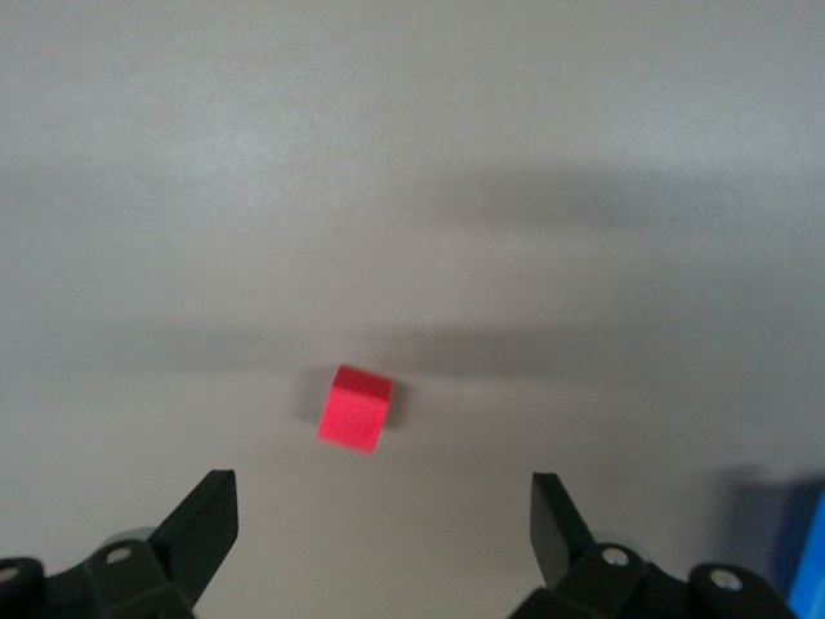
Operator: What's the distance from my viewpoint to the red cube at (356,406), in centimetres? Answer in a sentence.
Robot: Seen from the camera, the red cube at (356,406) lies at a depth of 28.1 cm.
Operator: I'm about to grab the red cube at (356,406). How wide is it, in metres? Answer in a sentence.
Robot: To fit around the red cube at (356,406), the fingers should spread 0.033 m.
